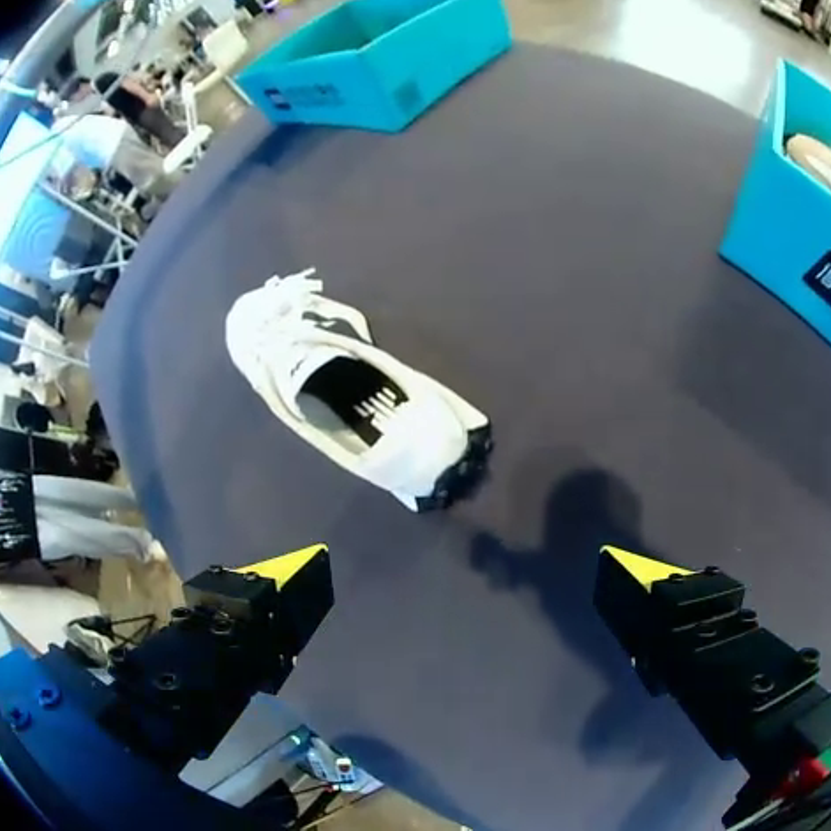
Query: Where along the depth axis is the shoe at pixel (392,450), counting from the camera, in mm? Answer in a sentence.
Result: Measured from the camera, the shoe at pixel (392,450) is 189 mm away.
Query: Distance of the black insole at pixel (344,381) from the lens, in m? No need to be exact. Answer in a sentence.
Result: From where the picture was taken, the black insole at pixel (344,381) is about 0.28 m away.
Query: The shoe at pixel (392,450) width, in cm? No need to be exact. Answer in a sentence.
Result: A gripper closing on the shoe at pixel (392,450) needs an opening of about 8 cm.
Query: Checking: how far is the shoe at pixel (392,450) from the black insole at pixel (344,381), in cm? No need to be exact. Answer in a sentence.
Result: distance from the shoe at pixel (392,450) to the black insole at pixel (344,381) is roughly 12 cm
